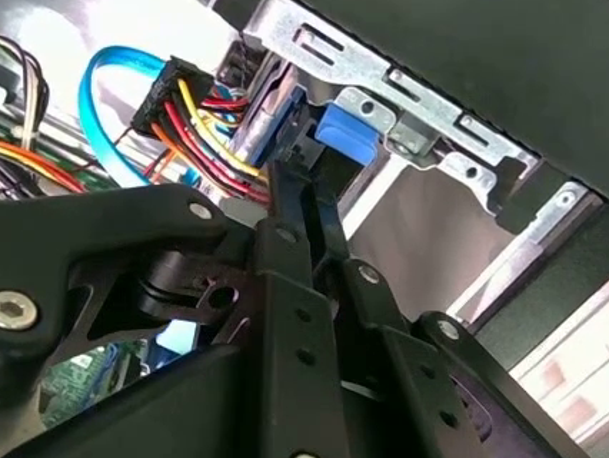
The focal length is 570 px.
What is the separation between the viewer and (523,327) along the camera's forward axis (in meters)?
0.172

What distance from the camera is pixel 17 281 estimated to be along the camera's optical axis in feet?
0.234

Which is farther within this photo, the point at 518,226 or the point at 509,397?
the point at 518,226

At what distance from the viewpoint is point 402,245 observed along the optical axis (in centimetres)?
28.2

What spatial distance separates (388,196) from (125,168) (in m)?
0.193

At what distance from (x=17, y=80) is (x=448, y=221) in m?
0.236

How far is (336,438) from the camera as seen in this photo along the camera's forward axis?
0.236 ft

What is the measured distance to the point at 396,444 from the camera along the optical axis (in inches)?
3.38

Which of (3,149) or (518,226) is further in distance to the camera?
(3,149)

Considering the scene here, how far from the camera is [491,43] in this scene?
0.134 meters

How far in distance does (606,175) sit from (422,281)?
10.7 cm

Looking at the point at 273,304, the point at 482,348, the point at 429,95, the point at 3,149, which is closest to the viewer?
the point at 273,304

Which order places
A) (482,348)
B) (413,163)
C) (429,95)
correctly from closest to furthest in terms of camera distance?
1. (482,348)
2. (429,95)
3. (413,163)

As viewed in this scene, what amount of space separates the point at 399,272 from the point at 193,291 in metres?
0.174

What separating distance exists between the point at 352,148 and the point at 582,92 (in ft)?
0.184

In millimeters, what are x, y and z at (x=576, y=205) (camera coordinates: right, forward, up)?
(73, 160, 6)

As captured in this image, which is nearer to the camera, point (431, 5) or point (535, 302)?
point (431, 5)

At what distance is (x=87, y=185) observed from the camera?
315 millimetres

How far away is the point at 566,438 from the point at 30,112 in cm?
23.9

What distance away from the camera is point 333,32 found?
13.5 centimetres

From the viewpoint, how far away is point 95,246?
0.281ft

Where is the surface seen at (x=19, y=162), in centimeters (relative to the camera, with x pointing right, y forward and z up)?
(-11.7, 22.3, 2.7)

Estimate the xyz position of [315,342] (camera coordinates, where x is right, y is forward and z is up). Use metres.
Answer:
(0.002, 0.088, -0.018)
